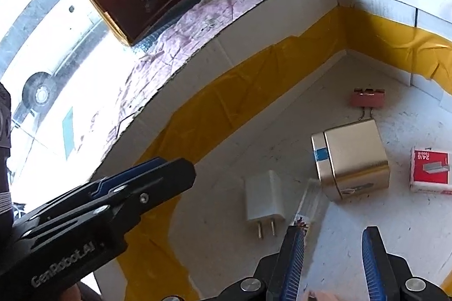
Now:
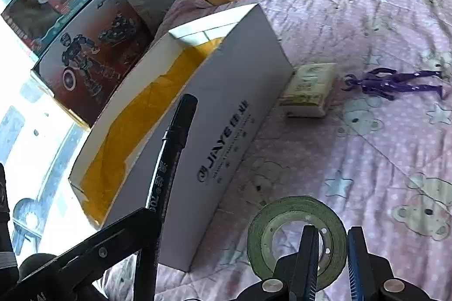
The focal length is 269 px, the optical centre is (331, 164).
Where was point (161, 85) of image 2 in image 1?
[285, 54]
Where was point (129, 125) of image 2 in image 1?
[210, 116]
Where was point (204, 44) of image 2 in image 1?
[397, 25]
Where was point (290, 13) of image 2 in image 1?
out of view
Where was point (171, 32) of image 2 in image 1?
out of view
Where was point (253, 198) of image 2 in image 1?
out of view
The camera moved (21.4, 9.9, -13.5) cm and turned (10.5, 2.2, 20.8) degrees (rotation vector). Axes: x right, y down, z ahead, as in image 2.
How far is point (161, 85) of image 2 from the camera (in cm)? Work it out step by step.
In image 1: (285, 54)
Lens distortion: too large to triangulate
Estimated depth ~ 37.9 cm
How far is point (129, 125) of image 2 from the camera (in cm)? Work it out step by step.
In image 1: (210, 116)
Lens distortion: too large to triangulate
Estimated depth ~ 33.9 cm
